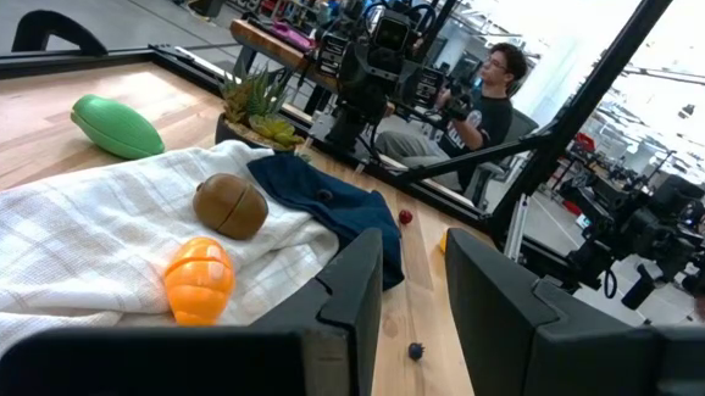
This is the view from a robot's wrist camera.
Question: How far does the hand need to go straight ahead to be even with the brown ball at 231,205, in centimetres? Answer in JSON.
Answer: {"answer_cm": 22.8}

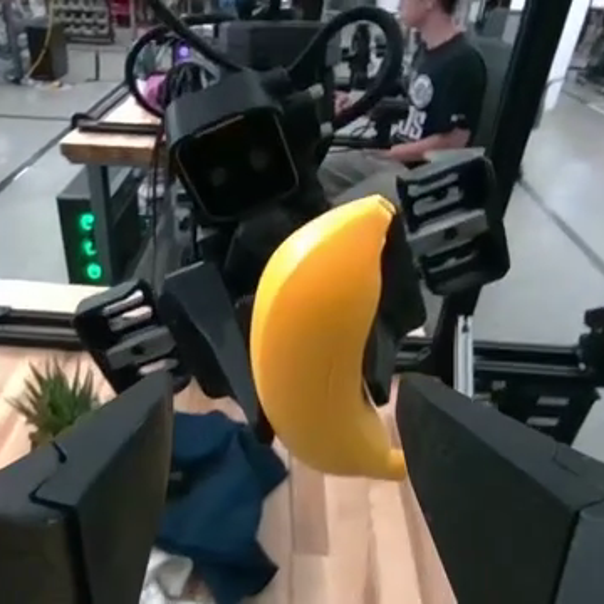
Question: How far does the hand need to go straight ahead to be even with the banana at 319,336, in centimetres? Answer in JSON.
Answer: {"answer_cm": 3.3}

